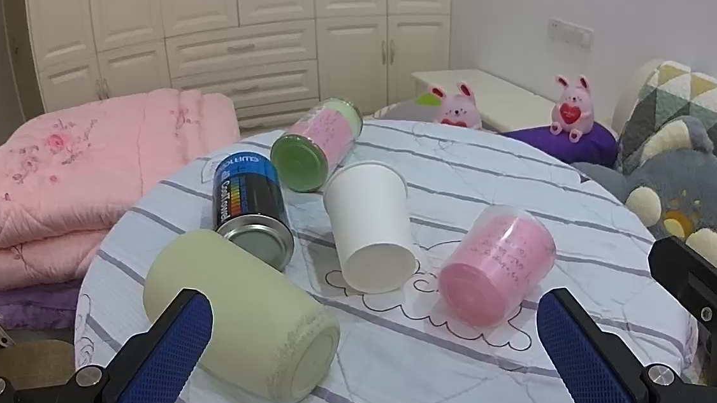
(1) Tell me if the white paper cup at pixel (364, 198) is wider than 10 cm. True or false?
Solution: False.
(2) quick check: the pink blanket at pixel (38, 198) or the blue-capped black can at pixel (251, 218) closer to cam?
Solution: The blue-capped black can.
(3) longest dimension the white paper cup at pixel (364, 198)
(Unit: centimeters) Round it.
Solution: Approximately 10 cm.
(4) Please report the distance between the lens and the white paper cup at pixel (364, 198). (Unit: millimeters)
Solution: Approximately 289 mm.
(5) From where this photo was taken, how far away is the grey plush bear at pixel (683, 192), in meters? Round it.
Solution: Approximately 0.61 m.
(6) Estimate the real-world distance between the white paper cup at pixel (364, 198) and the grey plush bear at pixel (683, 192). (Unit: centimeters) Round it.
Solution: Approximately 71 cm.
